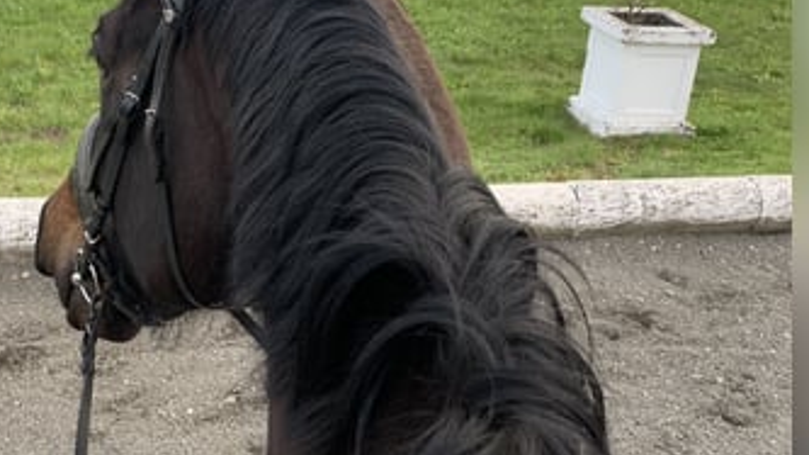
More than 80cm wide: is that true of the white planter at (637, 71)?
no
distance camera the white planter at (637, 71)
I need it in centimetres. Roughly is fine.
472cm
